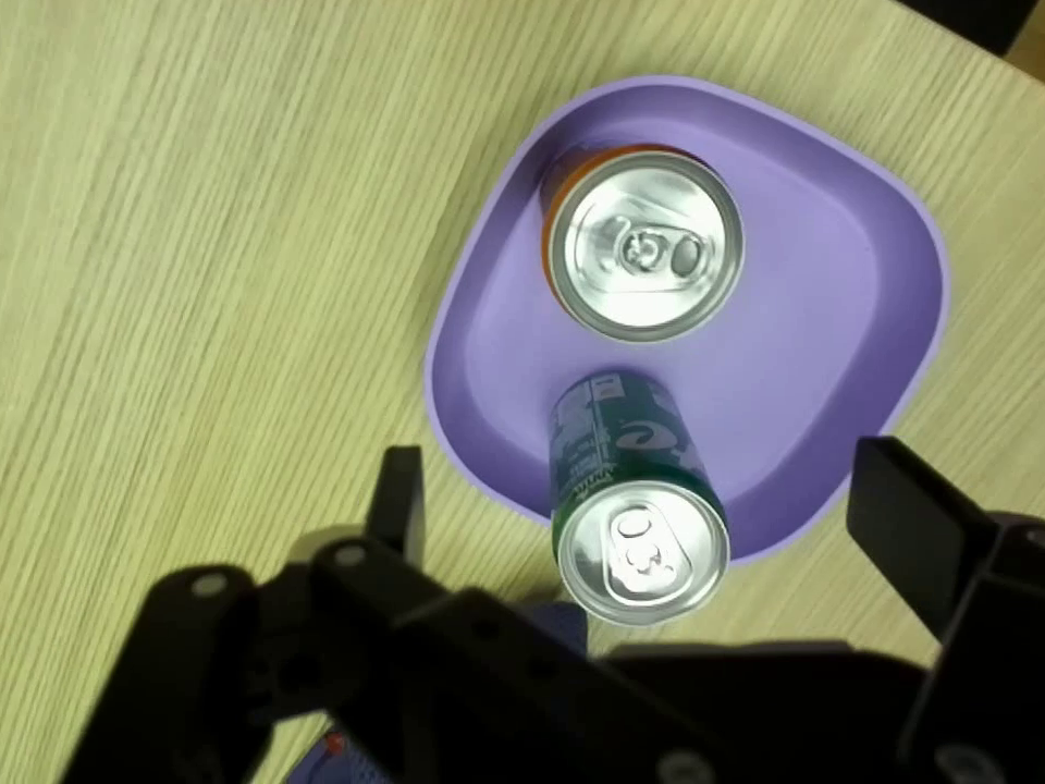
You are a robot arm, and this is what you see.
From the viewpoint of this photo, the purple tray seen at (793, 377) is 0.34 metres away.
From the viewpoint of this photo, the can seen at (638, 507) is 0.25 metres away.
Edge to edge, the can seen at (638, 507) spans 0.05 metres.
